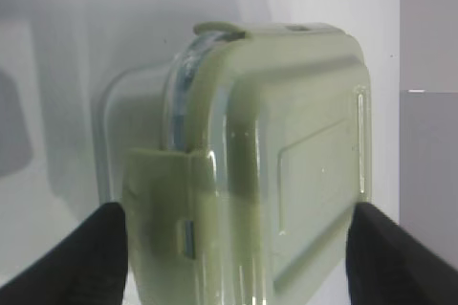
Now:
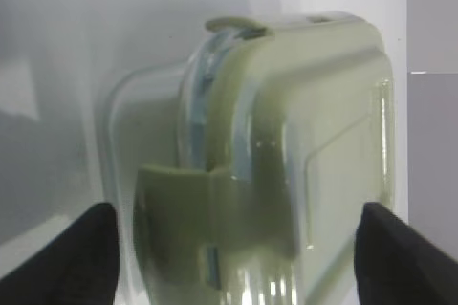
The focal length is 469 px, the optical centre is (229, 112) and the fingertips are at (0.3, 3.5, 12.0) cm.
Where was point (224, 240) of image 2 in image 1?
[199, 215]
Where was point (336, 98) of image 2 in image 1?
[311, 100]
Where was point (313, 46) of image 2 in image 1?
[289, 51]
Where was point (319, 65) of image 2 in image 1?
[295, 68]
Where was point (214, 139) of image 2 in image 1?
[192, 126]
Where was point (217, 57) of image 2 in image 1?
[199, 56]
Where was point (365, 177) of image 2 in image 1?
[340, 175]
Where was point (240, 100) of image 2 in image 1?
[217, 94]
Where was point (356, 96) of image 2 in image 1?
[331, 99]
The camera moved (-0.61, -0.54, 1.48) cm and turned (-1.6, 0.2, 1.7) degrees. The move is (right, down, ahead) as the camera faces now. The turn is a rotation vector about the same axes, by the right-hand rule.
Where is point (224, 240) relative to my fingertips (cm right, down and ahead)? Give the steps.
In image 1: (199, 215)
Lens distortion: small
Without the rotation = (199, 215) rotated by (1.6, -0.2, -1.7) degrees = (200, 202)
Shift in y = 202 - 240 = -38 px
Pixels from centre = 202 - 112 = 90 px
Depth = (focal length · move down - pixels from centre · move ahead) / shift = (469 · (-0.54) - 90 · 1.48) / (-38) = (-253.26 - 133.2) / (-38) = -386.46 / (-38) = 10.2 cm
Right of the camera = (x - centre x) · depth / focal length = (224 - 229) · 10.2 / 469 = -0.1 cm
Down from the camera = (y - centre y) · depth / focal length = (240 - 112) · 10.2 / 469 = 2.8 cm
From the fingertips = (right, down, depth) - fingertips = (-0.1, 2.8, 10.2) - (0.3, 3.5, 12.0) = (-0.4, -0.7, -1.8) cm
Would the fingertips close on that exact spot? maybe
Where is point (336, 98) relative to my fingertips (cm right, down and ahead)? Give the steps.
In image 1: (311, 100)
Lens distortion: small
Without the rotation = (311, 100) rotated by (1.6, -0.2, -1.7) degrees = (309, 84)
Shift in x = 309 - 336 = -27 px
Pixels from centre = 309 - 229 = 80 px
Depth = (focal length · move right - pixels from centre · move ahead) / shift = (469 · (-0.61) - 80 · 1.48) / (-27) = (-286.09 - 118.4) / (-27) = -404.49 / (-27) = 15.0 cm
Right of the camera = (x - centre x) · depth / focal length = (336 - 229) · 15.0 / 469 = 3.4 cm
Down from the camera = (y - centre y) · depth / focal length = (98 - 112) · 15.0 / 469 = -0.4 cm
From the fingertips = (right, down, depth) - fingertips = (3.4, -0.4, 15.0) - (0.3, 3.5, 12.0) = (3.1, -3.9, 3.0) cm
Would the fingertips close on that exact spot? no
